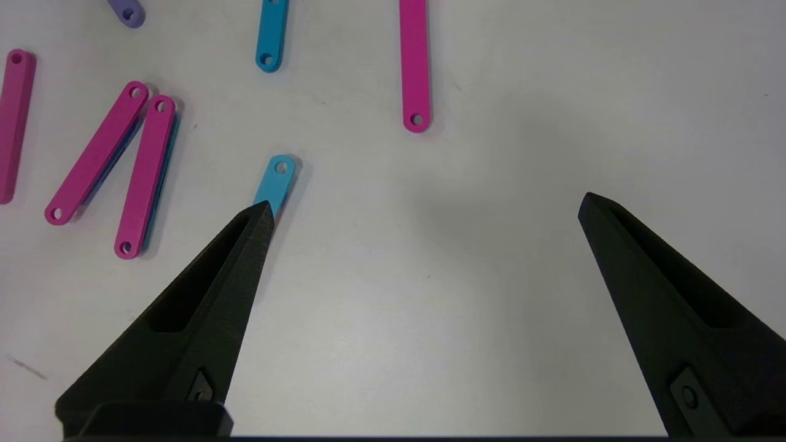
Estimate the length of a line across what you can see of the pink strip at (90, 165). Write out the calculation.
Real size ≈ 12.9 cm
Edge pixels: (53, 224), (143, 84)
Size in pixels = √((143 - 53)² + (224 - 84)²) = 166 px
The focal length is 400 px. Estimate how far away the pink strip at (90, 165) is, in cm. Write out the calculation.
Depth = focal length × real size / size in pixels = 400 × 12.9 / 166 = 31.1 cm
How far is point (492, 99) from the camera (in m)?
0.303
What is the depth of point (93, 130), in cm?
32.4
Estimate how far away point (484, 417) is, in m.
0.283
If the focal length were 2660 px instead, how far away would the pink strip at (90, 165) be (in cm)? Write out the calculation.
Depth = focal length × real size / size in pixels = 2660 × 12.9 / 166 = 206.7 cm
